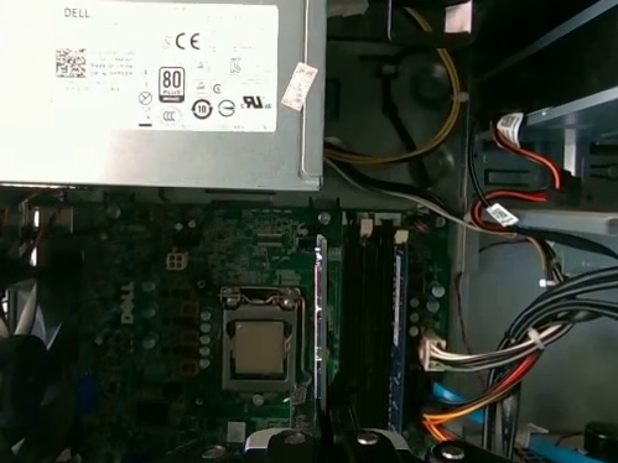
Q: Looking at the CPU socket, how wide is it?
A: 1.8 inches
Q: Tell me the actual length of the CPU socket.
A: 2.6 inches
